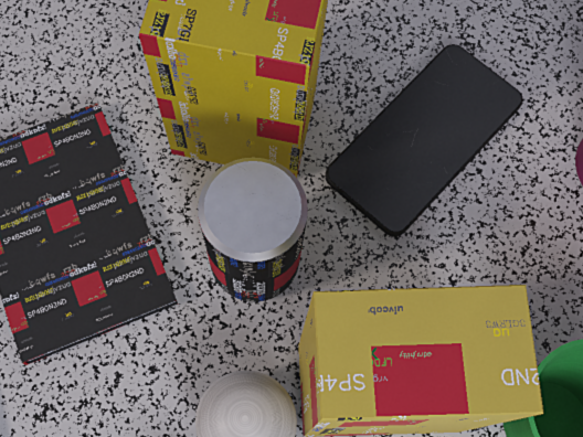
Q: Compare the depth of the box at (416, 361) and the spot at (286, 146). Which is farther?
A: the spot at (286, 146)
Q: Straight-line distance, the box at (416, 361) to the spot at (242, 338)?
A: about 20.1 cm
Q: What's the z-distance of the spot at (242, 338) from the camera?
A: about 56.9 cm
